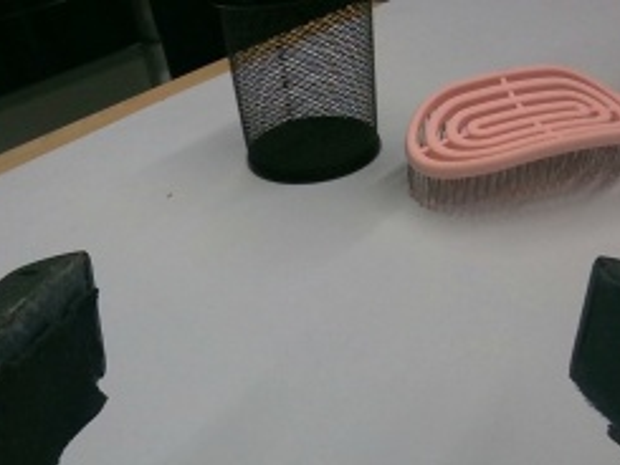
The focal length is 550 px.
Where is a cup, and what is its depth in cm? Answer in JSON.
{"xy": [307, 87], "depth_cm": 28.4}
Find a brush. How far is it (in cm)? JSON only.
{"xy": [522, 120], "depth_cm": 26.9}
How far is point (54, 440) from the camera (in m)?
0.081
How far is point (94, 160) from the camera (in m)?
0.384
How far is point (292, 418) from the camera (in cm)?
18.4
